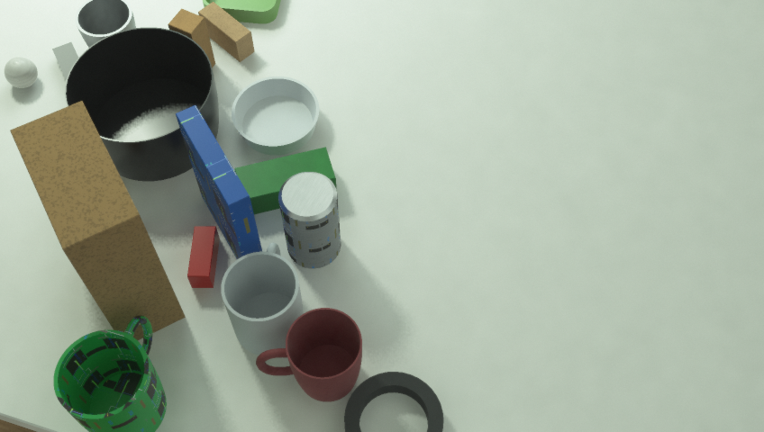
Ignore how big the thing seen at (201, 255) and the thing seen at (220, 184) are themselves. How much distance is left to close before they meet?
About 6 mm.
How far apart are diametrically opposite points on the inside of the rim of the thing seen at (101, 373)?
About 87 mm.
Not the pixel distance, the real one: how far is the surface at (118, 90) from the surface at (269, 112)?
About 211 mm.
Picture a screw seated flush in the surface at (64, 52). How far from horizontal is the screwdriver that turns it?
About 90 deg.
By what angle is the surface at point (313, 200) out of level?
About 0 deg.
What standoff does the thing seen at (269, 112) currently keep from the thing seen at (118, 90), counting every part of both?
About 17 mm.
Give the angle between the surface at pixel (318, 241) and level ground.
About 90 deg.
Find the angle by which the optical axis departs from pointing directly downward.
About 31 deg.
